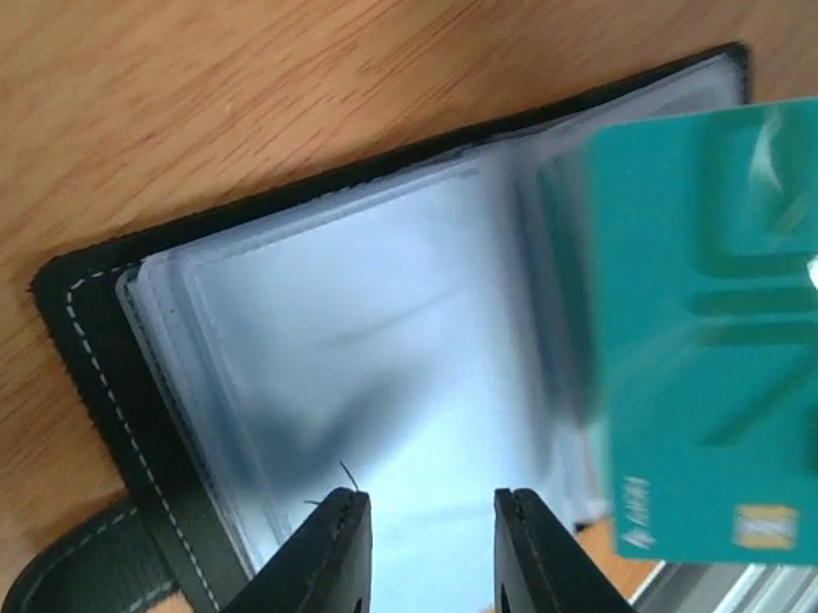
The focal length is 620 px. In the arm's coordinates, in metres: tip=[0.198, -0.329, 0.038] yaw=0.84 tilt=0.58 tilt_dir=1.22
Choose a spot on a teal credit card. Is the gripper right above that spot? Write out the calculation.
Teal credit card: at (766, 267)
Spot straight below the gripper: (375, 465)
Error right in the picture ~ 0.040 m
Error up in the picture ~ 0.040 m
Picture right, in the arm's axes = (cos(yaw), sin(yaw)) = (cos(0.84), sin(0.84)) = (0.667, 0.745)
Picture up, in the arm's axes = (-sin(yaw), cos(yaw)) = (-0.745, 0.667)
Move = error right * picture right + error up * picture up = 0.040 * (0.667, 0.745) + 0.040 * (-0.745, 0.667) = (-0.003, 0.056) m
Target = tip + move = (0.198, -0.329) + (-0.003, 0.056) = (0.195, -0.273) m
Length of the move = sqrt((-0.003)**2 + 0.056**2) = 0.056 m
Lined up (within 0.02 m)? 0.056 >= 0.02, so no
